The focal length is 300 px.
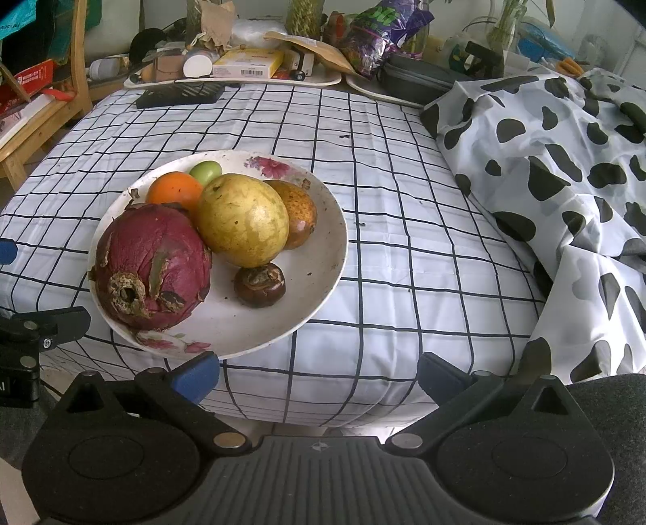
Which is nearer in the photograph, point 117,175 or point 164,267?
point 164,267

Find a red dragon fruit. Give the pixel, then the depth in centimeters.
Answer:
(153, 262), 13.8 centimeters

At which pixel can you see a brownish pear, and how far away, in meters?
(298, 210), 0.215 meters

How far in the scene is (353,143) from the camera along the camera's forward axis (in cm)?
35.1

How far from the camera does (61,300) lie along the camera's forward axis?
0.611 ft

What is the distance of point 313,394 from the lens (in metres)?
0.210

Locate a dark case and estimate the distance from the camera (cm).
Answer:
(416, 80), 39.5 cm

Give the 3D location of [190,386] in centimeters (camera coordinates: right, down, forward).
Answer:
(-4.6, 3.7, 9.5)

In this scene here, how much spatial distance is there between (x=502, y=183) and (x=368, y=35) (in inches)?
14.43

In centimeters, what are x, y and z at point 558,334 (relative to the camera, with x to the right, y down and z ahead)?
(19.6, 4.4, 18.9)

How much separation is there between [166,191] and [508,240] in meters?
0.337

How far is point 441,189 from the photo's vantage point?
32.7cm

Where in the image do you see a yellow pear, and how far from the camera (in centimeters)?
(242,220), 16.0 centimeters

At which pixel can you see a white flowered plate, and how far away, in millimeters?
(319,258), 224 millimeters

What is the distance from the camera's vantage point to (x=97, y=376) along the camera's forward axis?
70mm

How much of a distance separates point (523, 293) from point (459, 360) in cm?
11.7

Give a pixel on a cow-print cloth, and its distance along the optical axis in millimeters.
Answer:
(565,181), 245 millimeters

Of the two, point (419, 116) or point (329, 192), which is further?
point (419, 116)

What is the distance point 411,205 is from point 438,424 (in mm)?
269

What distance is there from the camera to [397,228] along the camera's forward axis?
273 millimetres

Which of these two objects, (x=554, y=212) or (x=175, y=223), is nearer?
(x=175, y=223)

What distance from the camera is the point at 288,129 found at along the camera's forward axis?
1.162ft

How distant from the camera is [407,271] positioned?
0.250 meters
